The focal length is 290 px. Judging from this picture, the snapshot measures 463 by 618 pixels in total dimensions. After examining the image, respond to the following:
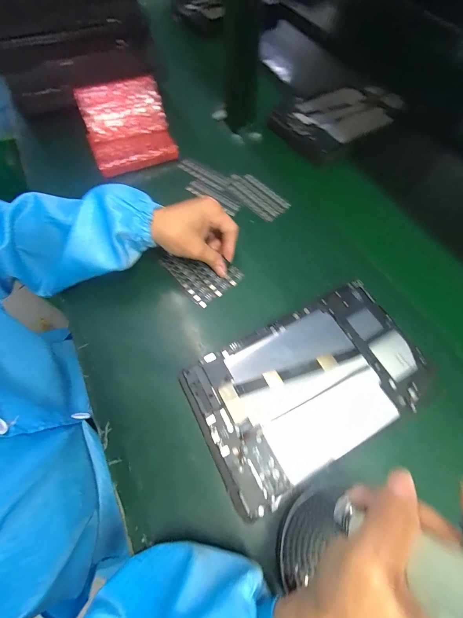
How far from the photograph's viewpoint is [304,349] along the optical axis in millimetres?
317

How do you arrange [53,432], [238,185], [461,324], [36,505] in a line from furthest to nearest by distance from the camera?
[238,185], [461,324], [53,432], [36,505]

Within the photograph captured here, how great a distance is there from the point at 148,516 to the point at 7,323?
0.23 m

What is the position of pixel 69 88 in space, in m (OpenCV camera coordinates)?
(-0.264, -0.359, 0.466)

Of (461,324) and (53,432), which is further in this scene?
(461,324)

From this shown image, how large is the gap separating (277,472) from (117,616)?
16.6 centimetres

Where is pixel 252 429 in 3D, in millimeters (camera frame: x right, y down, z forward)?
(21, 117, 277)

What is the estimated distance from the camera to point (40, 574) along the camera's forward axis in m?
0.23

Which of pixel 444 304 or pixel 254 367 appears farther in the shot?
pixel 444 304

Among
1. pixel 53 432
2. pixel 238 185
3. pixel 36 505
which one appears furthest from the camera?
pixel 238 185

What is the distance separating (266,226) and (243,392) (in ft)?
0.80

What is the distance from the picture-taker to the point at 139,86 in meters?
0.46

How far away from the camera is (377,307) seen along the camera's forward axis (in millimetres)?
341

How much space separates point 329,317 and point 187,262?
195mm

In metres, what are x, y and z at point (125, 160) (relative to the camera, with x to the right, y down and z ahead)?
(-0.169, -0.236, 0.455)

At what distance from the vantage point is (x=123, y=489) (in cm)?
27.2

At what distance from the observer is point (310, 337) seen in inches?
12.71

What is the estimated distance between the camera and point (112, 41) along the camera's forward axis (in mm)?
462

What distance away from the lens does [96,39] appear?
1.520 ft

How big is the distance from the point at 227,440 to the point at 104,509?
20.4 cm

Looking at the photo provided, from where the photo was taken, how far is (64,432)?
0.29 meters

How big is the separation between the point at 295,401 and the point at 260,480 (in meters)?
0.08

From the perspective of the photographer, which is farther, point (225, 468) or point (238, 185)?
point (238, 185)
